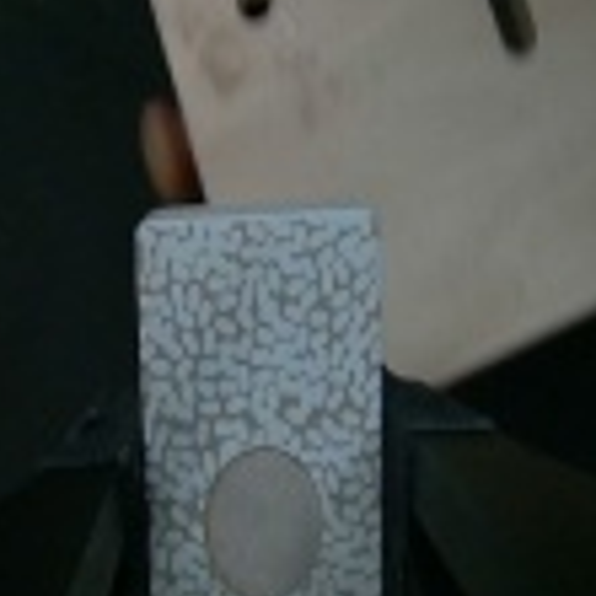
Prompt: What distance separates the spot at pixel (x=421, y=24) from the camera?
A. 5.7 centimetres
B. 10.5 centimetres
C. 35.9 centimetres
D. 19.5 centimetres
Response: D

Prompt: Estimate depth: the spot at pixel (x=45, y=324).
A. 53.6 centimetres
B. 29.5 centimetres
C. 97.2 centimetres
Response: B

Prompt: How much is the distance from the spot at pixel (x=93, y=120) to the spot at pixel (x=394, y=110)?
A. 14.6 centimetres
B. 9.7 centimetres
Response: A

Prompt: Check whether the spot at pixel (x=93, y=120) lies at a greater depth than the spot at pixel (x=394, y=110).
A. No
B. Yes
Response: B

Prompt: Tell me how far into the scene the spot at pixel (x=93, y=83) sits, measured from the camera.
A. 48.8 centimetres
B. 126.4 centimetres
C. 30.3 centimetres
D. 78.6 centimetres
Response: C

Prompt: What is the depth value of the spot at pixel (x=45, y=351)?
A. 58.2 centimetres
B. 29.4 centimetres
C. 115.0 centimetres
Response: B

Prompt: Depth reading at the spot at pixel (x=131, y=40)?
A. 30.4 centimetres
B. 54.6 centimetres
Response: A

